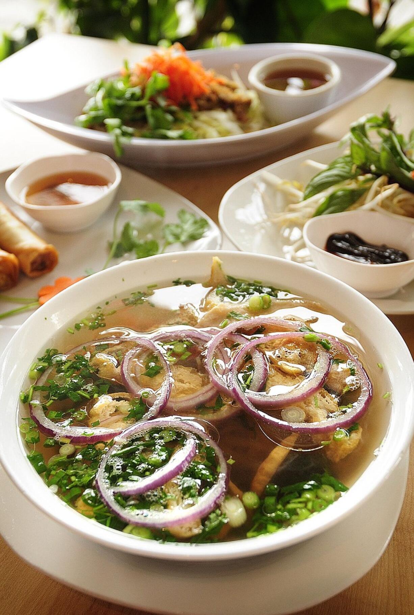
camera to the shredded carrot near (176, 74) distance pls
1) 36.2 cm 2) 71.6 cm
2)
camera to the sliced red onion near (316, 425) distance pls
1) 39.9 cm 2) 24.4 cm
1)
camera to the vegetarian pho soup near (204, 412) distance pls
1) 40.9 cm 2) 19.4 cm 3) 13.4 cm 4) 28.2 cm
1)
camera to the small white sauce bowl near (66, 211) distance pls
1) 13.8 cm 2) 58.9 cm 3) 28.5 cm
2)
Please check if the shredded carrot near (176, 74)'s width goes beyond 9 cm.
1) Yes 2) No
2)
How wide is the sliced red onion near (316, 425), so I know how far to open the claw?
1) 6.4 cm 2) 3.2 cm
1)
